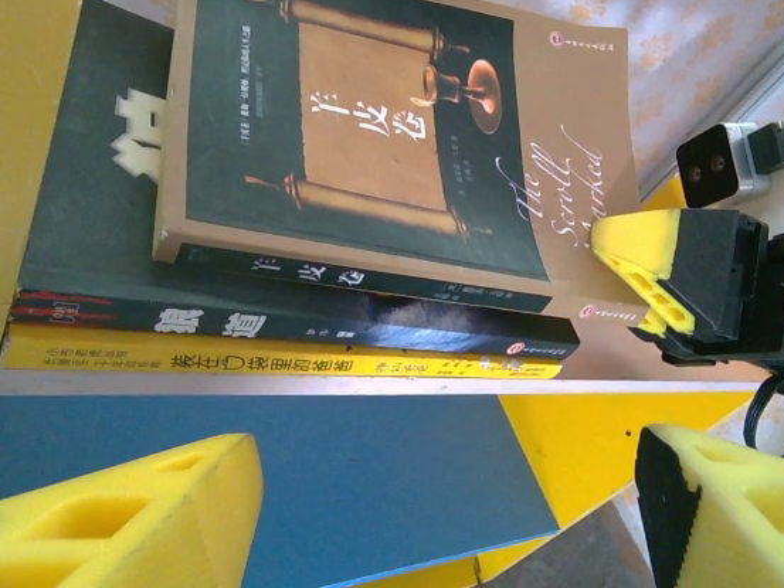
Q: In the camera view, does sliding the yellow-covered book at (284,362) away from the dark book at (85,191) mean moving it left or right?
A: right
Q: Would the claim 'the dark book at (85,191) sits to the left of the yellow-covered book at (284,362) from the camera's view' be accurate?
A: yes
